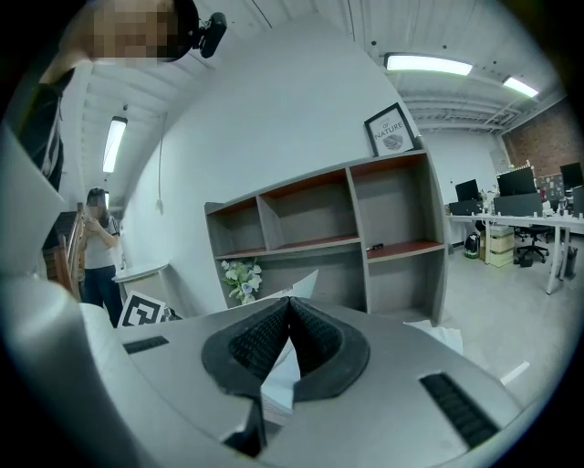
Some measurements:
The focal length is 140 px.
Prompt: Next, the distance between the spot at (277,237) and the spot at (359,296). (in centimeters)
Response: 41.4

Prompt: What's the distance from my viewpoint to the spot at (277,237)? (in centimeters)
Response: 55.3

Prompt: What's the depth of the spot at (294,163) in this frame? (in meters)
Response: 0.547

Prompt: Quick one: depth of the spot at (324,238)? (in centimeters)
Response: 53.0

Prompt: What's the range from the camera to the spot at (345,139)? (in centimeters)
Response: 46.4

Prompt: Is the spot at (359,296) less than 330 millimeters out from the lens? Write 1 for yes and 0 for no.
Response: 0

